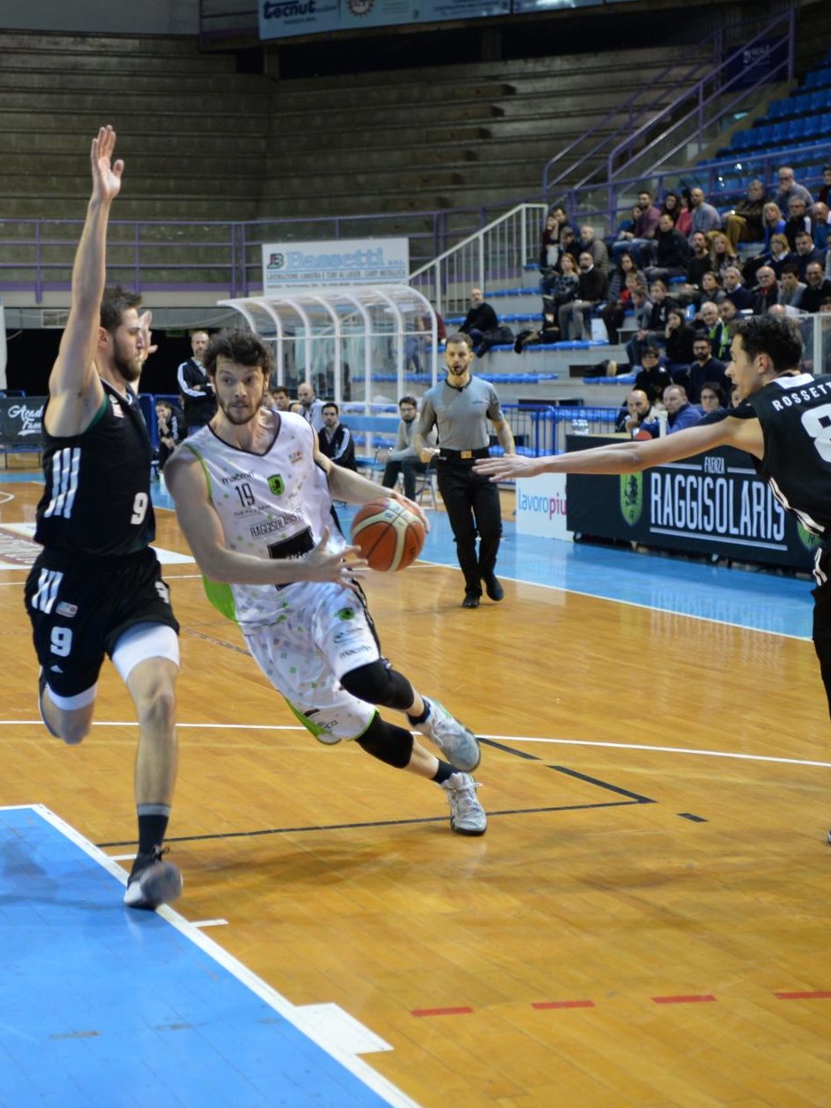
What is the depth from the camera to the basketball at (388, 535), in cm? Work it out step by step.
Edge pixels: (350, 534), (427, 534)
Real span across the line of sight ≈ 27.9 cm
Span in the image = 427 − 350 = 77 px
Focal length ≈ 1650 px
Distance from the camera = focal length × real span ÷ span in the image = 1650 × 27.9 ÷ 77 = 597.9 cm
